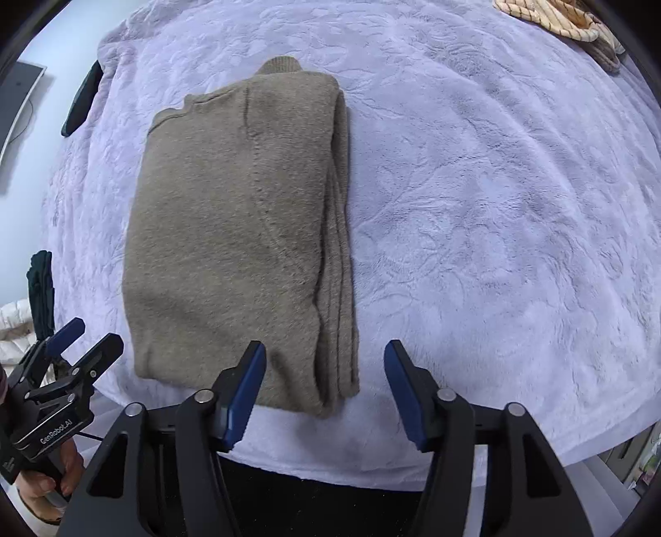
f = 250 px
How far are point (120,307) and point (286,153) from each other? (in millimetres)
264 millimetres

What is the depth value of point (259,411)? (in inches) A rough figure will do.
7 inches

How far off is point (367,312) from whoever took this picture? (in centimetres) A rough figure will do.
16 centimetres

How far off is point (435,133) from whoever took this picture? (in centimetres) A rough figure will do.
15 centimetres

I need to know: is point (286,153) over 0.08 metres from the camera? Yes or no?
yes

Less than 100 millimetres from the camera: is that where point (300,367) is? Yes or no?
no

